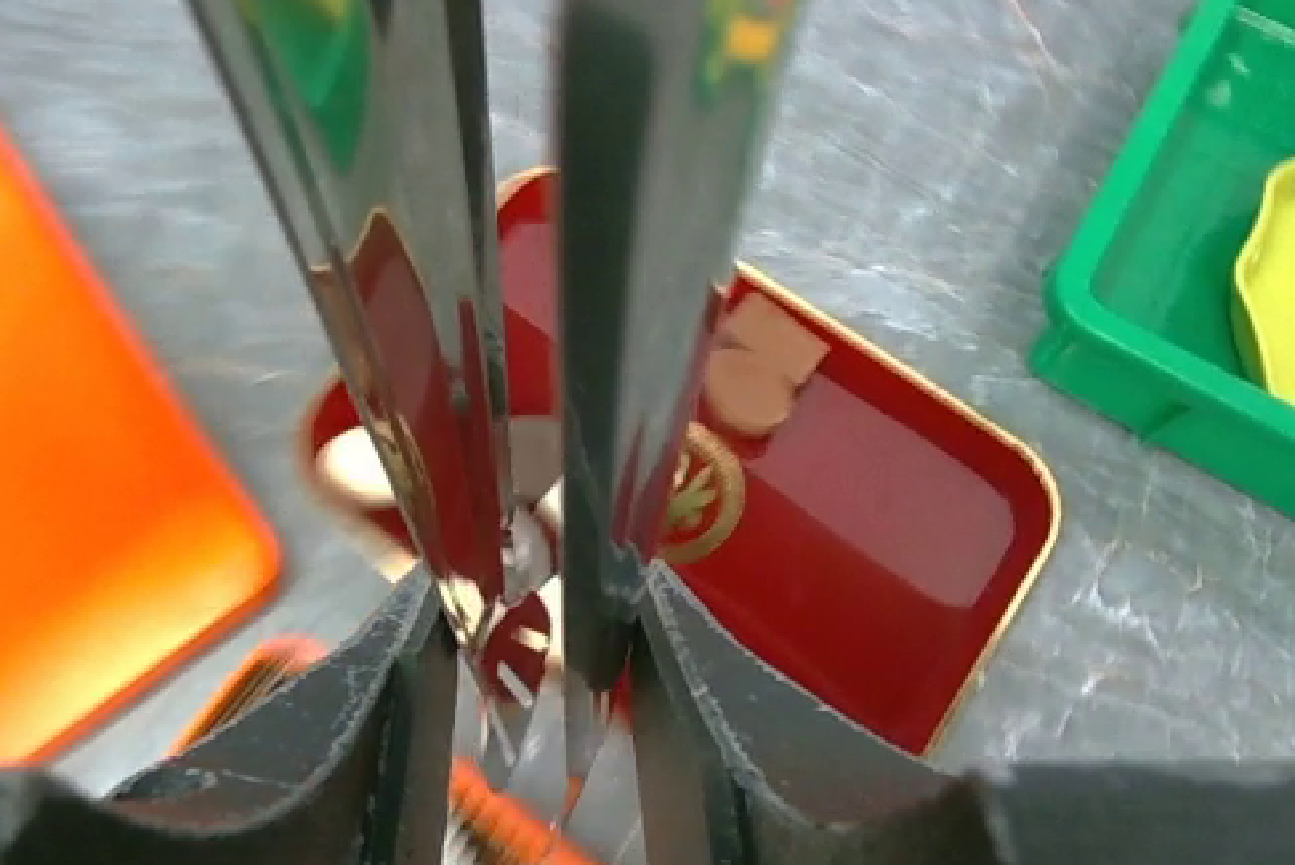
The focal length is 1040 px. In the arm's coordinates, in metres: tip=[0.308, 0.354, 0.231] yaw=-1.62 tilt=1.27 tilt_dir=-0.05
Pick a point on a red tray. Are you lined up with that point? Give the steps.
Red tray: at (860, 522)
Where the gripper would land if it went straight down: (543, 757)
Offset right in the image ≈ 0.114 m
Offset up in the image ≈ 0.081 m
Image right, in the arm's axes = (cos(yaw), sin(yaw)) = (cos(-1.62), sin(-1.62)) = (-0.049, -0.999)
Image up, in the arm's axes = (-sin(yaw), cos(yaw)) = (0.999, -0.049)
Move = offset right * image right + offset up * image up = 0.114 * (-0.049, -0.999) + 0.081 * (0.999, -0.049) = (0.075, -0.118) m
Goal = tip + move = (0.308, 0.354) + (0.075, -0.118) = (0.383, 0.236) m
Distance to move = sqrt(0.075^2 + (-0.118)^2) = 0.140 m
Lined up (within 0.02 m)? 0.140 >= 0.02, so no
